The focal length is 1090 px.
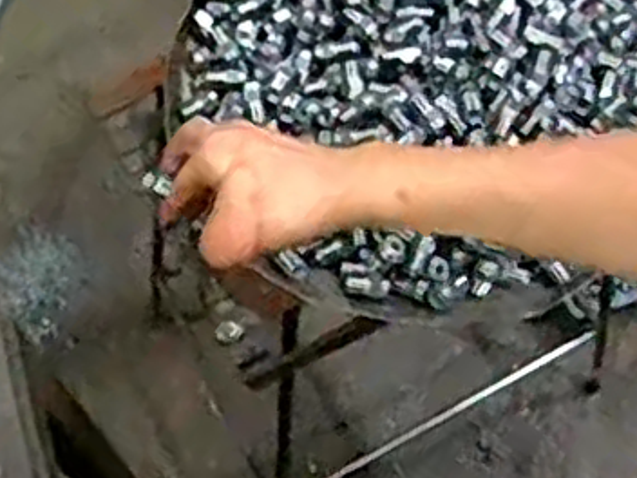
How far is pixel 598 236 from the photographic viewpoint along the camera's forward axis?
1.659 ft

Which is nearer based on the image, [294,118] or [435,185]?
[435,185]

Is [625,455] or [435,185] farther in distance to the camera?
[625,455]

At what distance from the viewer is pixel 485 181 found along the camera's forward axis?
0.520 meters

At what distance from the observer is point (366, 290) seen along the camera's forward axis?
2.434ft

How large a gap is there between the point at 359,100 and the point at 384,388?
69.8cm

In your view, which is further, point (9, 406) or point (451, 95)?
point (451, 95)

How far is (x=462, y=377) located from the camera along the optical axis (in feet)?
4.620

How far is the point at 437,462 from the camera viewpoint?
1369 millimetres

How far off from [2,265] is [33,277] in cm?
4.4

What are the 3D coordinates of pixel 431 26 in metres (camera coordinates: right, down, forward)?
(0.085, -0.160, 0.811)

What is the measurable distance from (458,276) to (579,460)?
0.728 meters

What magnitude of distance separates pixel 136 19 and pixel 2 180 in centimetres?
33.3

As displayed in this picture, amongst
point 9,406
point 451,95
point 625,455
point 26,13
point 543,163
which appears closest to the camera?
point 543,163

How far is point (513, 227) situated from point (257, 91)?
31.8 cm

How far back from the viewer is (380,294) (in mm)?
740

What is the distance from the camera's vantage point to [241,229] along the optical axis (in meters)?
0.572

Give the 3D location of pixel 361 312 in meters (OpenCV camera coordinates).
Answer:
(0.029, 0.049, 0.729)

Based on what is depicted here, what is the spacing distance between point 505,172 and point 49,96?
131.0cm

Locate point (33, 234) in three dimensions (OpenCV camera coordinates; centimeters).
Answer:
(-39.3, -0.6, 151.5)

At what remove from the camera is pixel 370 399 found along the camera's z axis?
55.45 inches

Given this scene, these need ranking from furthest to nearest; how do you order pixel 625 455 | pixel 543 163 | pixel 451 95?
pixel 625 455 → pixel 451 95 → pixel 543 163

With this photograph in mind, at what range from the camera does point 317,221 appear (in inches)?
22.18
